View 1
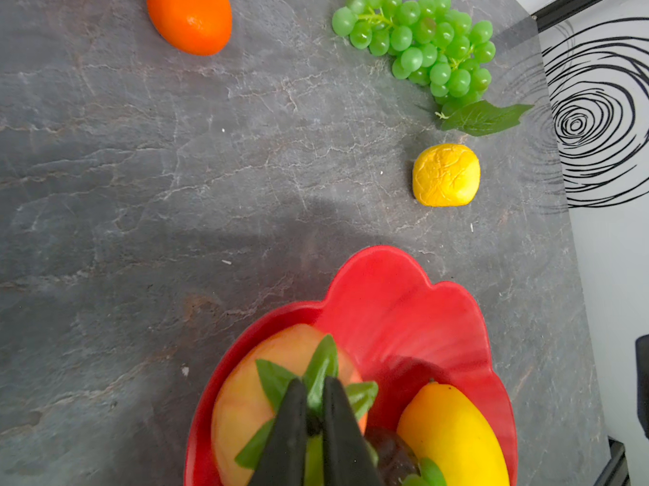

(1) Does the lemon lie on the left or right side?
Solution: Right.
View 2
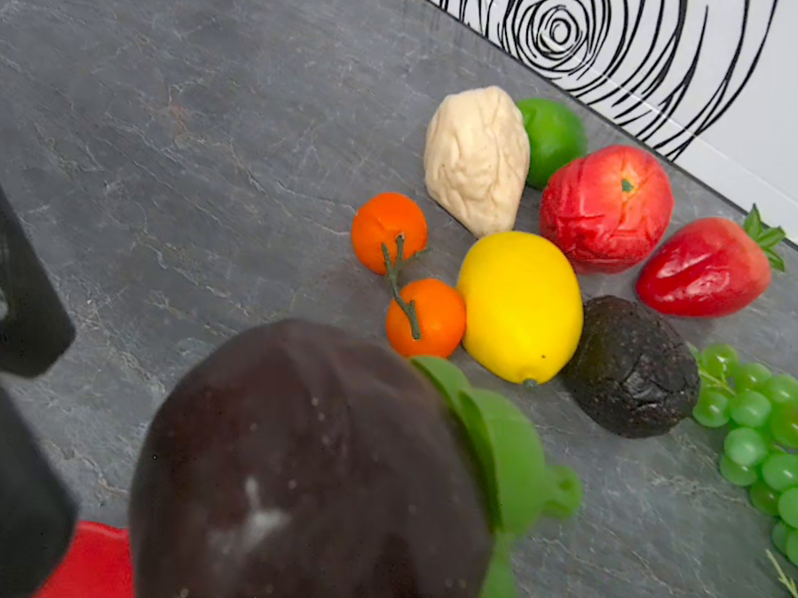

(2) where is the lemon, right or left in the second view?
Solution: Right.
